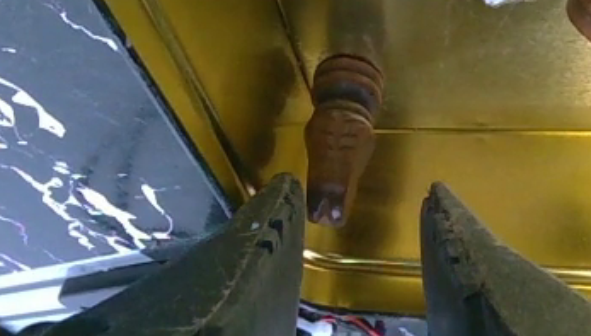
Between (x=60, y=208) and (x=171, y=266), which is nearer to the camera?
(x=171, y=266)

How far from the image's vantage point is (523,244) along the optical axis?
165mm

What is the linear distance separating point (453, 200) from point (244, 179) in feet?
0.127

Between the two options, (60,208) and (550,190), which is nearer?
(550,190)

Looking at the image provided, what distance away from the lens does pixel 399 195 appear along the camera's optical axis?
183mm

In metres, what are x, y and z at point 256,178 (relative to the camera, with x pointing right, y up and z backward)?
(-0.007, -0.002, -0.145)

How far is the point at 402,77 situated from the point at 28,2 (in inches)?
3.60

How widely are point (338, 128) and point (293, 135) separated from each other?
12 millimetres

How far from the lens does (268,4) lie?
0.150 m

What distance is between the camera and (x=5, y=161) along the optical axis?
0.257 m

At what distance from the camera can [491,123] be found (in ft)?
0.585

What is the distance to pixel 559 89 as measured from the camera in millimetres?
162

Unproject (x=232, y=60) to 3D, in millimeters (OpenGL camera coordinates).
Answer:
(-11, 19, -131)

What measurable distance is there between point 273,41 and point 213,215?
0.120 m

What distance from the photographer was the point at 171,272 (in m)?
0.098

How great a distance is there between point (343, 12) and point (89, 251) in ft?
0.644

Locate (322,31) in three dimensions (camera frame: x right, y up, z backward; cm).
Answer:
(0.6, 3.0, -16.2)

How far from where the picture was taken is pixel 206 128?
12.0cm

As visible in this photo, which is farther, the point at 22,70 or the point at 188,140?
the point at 22,70

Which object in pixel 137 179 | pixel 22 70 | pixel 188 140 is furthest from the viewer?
pixel 137 179

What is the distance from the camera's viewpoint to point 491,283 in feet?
0.291

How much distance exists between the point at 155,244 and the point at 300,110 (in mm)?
143

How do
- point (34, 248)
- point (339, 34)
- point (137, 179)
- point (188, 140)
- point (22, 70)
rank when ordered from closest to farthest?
point (188, 140) → point (339, 34) → point (22, 70) → point (137, 179) → point (34, 248)
